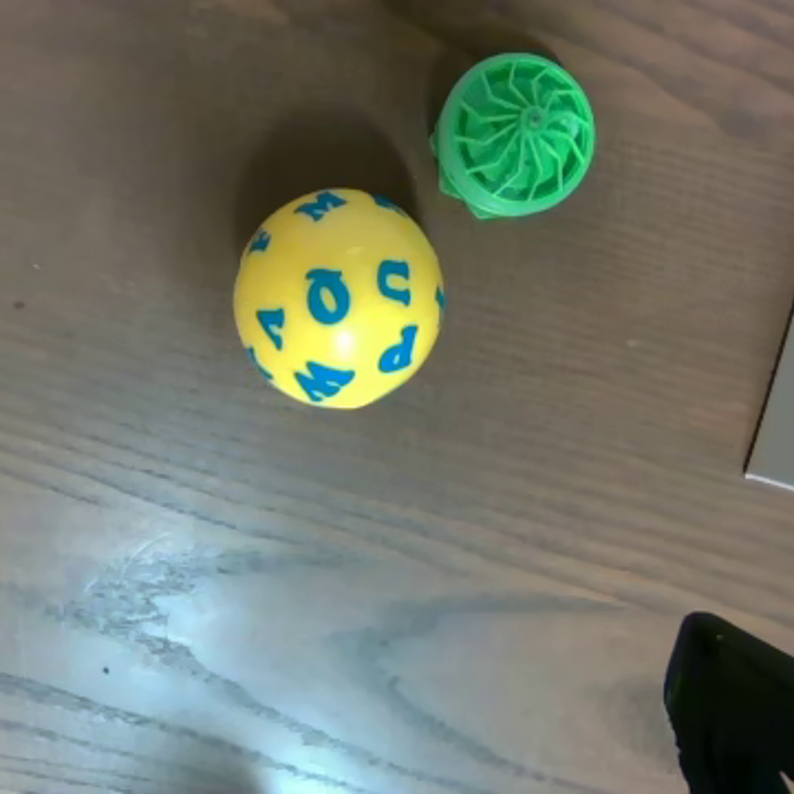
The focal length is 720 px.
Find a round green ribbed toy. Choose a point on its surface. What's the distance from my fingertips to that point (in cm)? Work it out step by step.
Where the fingertips would meet: at (309, 652), depth ≈ 9.5 cm
Round green ribbed toy: at (514, 133), depth ≈ 22.7 cm
Forward = object depth − fingertip depth = 22.7 − 9.5 = 13.2 cm
Right of the fingertips ≈ 6.4 cm
Down from the fingertips ≈ -11.8 cm
Straight-line distance = √(forward² + right² + down²) = √(13.2² + 6.4² + (-11.8)²) = 18.8 cm
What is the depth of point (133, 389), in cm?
25.5
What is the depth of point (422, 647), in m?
0.270
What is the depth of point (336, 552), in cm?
26.4
